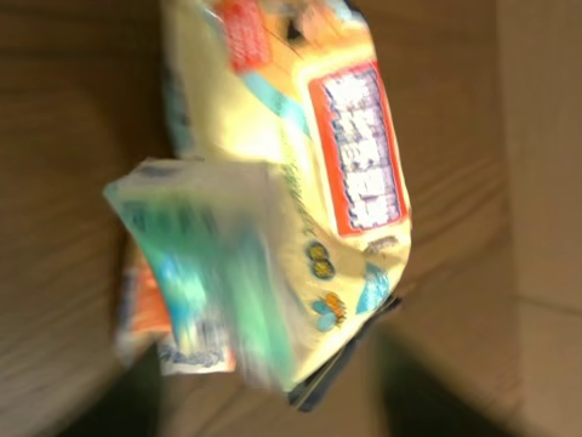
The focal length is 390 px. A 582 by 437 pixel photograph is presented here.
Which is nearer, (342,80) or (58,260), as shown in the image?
(58,260)

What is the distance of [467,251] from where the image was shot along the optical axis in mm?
368

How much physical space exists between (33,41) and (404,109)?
0.24m

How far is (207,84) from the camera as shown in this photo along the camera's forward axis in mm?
157

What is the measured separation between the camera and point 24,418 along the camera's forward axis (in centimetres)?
15.8

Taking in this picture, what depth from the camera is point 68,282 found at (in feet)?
0.54

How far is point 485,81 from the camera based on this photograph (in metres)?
0.37

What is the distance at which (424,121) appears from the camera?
12.46 inches

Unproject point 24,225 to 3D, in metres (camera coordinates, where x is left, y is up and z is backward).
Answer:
(0.110, -0.003, -0.154)

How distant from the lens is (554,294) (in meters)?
0.44

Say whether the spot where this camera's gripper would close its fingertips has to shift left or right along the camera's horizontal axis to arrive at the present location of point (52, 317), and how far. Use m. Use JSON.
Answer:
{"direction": "left", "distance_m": 0.096}

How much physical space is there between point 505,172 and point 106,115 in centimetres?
37.6

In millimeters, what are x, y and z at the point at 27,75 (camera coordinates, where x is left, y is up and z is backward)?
(107, 58, -151)

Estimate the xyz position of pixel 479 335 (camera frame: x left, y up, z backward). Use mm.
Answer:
(-181, -113, -393)

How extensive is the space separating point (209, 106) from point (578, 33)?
14.62 inches

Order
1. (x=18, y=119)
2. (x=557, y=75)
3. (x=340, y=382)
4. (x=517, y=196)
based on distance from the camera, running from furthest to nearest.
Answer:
(x=517, y=196) > (x=557, y=75) > (x=340, y=382) > (x=18, y=119)

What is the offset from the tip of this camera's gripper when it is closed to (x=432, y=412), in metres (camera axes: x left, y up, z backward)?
(-0.028, 0.006, 0.035)

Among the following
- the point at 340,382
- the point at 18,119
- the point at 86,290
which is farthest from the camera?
the point at 340,382

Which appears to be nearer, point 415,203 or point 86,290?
point 86,290

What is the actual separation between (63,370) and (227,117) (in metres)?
0.13

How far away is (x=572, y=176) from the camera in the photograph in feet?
1.30

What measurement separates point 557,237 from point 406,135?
0.23m

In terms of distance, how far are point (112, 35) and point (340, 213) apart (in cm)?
13.4

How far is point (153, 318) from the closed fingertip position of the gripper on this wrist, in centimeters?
10.1

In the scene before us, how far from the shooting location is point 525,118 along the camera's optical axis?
0.40 metres

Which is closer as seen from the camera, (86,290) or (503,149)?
(86,290)

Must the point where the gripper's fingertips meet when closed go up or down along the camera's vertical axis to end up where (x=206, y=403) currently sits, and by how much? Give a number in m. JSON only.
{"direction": "down", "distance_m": 0.067}
